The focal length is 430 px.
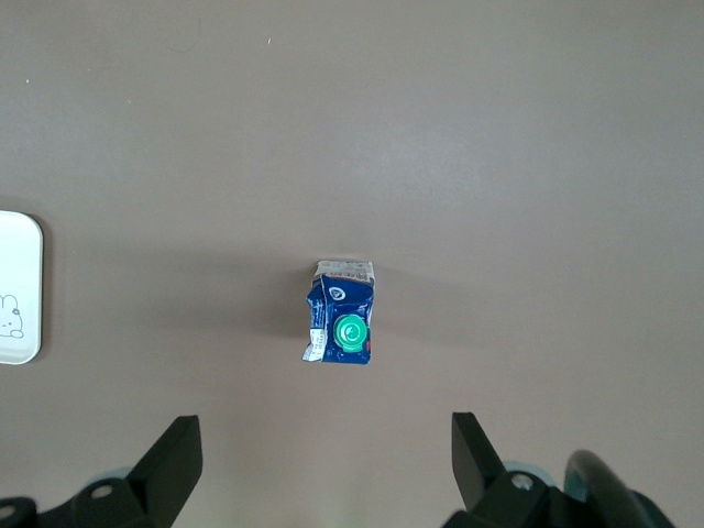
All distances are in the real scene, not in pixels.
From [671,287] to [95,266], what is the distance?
2.704 feet

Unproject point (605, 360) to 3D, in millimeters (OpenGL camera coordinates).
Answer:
(369, -139, -621)

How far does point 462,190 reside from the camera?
23.04 inches

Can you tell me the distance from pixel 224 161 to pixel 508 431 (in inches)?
22.46

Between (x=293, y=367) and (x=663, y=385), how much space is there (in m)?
0.55

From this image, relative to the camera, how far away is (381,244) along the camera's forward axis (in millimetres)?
596

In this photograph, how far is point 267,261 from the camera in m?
0.60

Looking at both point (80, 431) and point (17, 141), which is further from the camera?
point (80, 431)

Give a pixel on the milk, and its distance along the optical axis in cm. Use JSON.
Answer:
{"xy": [340, 315], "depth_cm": 41.3}

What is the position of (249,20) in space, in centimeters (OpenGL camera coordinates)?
(-13.8, 32.1, -55.3)

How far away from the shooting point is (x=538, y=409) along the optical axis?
2.076 ft

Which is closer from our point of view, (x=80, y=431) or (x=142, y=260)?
(x=142, y=260)

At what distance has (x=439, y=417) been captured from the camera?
2.082 feet

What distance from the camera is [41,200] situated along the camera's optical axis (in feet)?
1.92

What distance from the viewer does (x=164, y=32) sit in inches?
21.84

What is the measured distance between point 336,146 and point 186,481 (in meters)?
0.50

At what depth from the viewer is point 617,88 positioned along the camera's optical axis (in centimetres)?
56.5
